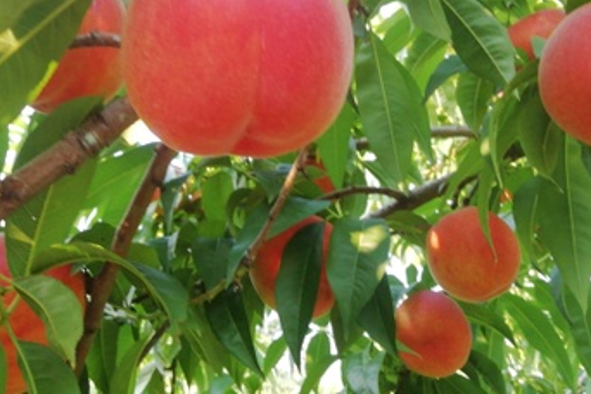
I'm wondering how far the ripe peach located at 237,47 is from the spot at pixel 64,306. Measure in inches. Roughly 5.6 inches in a straight line.
From where the camera sits, does the spot at pixel 64,306 lie nearer than the ripe peach located at 237,47? Yes or no? no
Check which of the spot at pixel 285,64 and the spot at pixel 57,244 is farther from the camera. It would be the spot at pixel 57,244.
What's the range from the camera to the spot at pixel 540,140 in inches? 24.8 inches or so.
Find the distance between the spot at pixel 57,244 and the spot at pixel 285,64. Measure in inches. The distance is about 6.5 inches.
